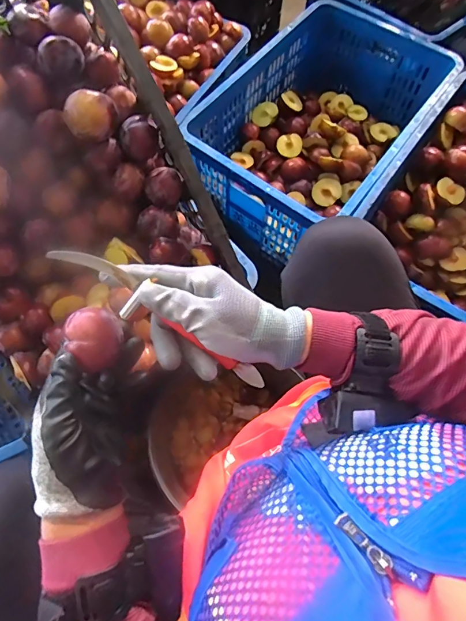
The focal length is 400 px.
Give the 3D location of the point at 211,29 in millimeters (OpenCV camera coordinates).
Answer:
(-44, -583, 795)

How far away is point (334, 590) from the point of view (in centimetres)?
22.3

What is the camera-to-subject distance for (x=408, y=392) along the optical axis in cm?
34.0

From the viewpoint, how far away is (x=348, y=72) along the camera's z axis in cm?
100.4

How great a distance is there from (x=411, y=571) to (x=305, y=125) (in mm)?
918

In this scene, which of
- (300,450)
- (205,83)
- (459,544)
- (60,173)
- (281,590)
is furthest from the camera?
(205,83)

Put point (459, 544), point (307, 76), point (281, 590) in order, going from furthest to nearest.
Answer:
point (307, 76)
point (281, 590)
point (459, 544)

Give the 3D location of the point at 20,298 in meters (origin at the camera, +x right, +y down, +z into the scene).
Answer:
(-0.287, -0.017, 0.531)

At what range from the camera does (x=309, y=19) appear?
0.939 m

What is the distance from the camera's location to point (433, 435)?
289mm

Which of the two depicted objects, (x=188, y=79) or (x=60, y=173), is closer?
(x=60, y=173)

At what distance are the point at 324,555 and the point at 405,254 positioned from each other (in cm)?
69.2

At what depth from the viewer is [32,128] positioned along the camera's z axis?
46.8 cm

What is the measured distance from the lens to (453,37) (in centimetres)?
84.7

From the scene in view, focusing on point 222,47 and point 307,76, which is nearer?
point 222,47

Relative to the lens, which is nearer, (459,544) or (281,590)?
(459,544)

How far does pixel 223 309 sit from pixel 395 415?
0.568 ft

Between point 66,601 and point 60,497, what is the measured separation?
67mm

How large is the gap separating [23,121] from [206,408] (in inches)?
20.73

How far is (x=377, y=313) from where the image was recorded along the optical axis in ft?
1.175

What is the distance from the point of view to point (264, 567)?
26.4 cm

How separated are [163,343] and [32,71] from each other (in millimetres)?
405

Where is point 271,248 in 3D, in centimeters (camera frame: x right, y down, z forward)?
(8.4, -13.8, 87.9)
